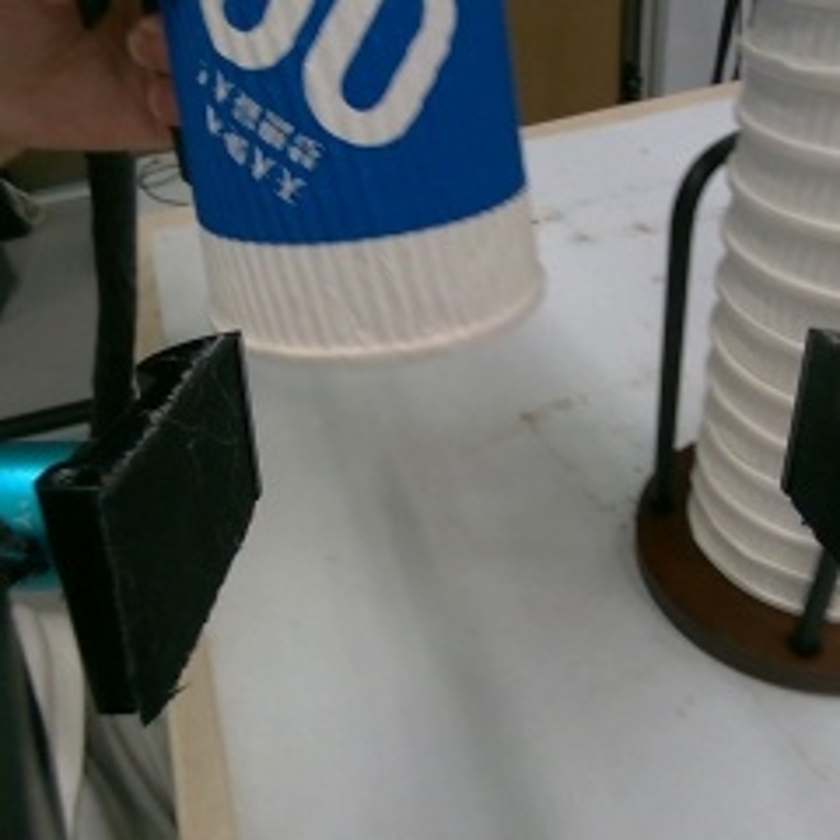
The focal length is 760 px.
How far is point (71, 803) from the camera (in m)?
0.27
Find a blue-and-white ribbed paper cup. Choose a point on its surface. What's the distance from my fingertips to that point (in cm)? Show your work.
Where the fingertips would meet: pixel (522, 463), depth ≈ 11.2 cm
Blue-and-white ribbed paper cup: pixel (344, 96), depth ≈ 12.3 cm
Forward = object depth - fingertip depth = 12.3 - 11.2 = 1.1 cm
Right of the fingertips ≈ -2.8 cm
Down from the fingertips ≈ -5.9 cm
Straight-line distance = √(forward² + right² + down²) = √(1.1² + (-2.8)² + (-5.9)²) = 6.6 cm
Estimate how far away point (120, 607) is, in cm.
7.1
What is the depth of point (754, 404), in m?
0.19
